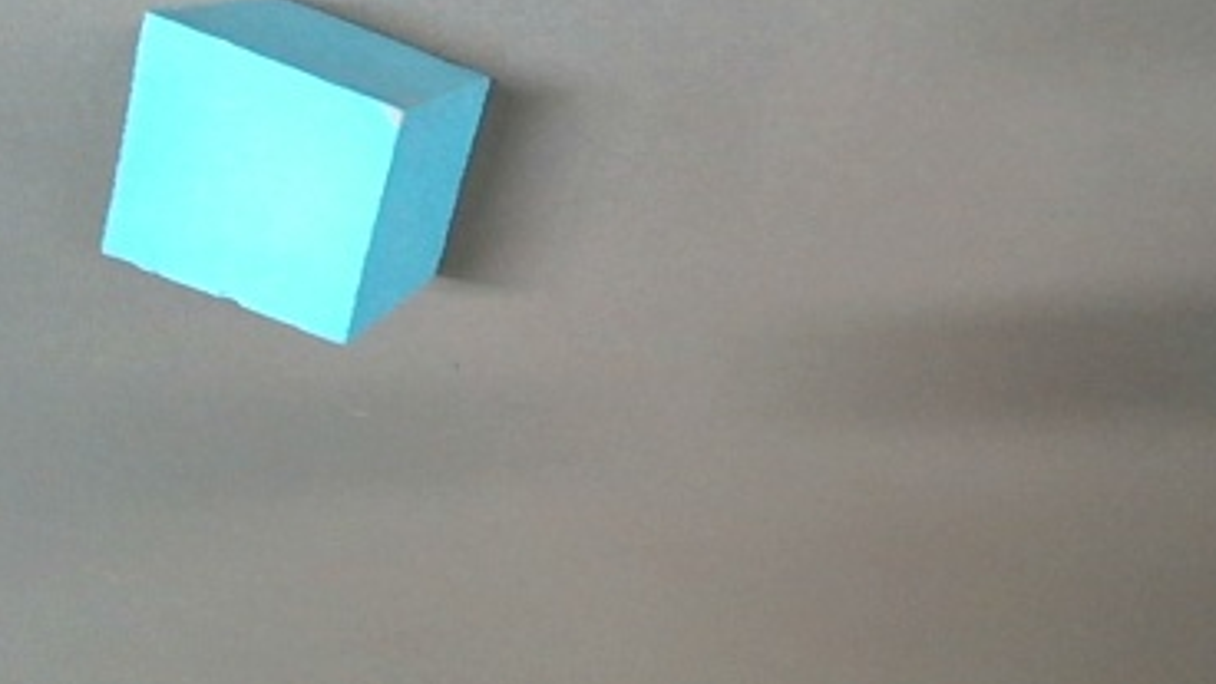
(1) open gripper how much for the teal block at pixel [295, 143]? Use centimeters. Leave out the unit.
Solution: 7.9
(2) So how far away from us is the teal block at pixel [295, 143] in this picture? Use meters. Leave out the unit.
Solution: 0.286
